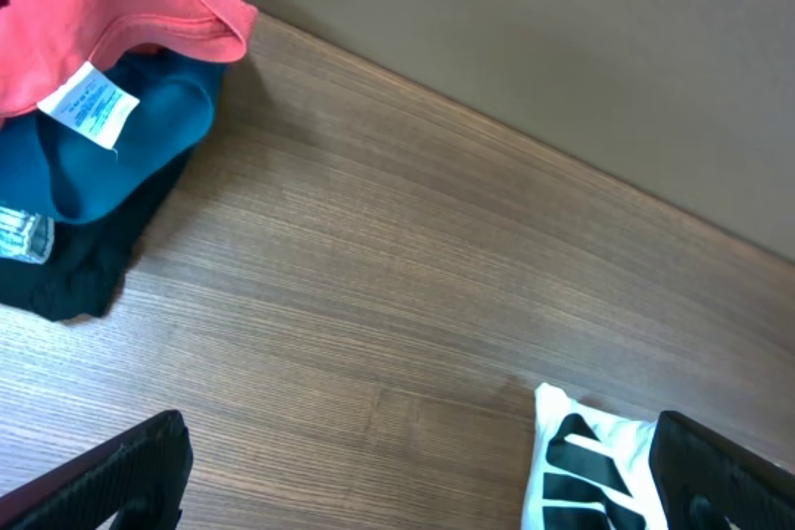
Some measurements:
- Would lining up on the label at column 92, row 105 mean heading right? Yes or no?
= no
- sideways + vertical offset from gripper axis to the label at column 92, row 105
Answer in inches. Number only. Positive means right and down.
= (-7.1, -1.5)
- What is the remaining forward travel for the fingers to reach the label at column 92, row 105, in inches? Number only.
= 7.8
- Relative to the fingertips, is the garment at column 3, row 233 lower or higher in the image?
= higher
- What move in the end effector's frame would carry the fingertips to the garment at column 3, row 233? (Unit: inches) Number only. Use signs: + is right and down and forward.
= (-9.7, 1.3, 7.3)
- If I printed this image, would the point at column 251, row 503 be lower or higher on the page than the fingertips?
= lower
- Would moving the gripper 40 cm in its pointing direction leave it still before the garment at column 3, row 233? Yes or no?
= no
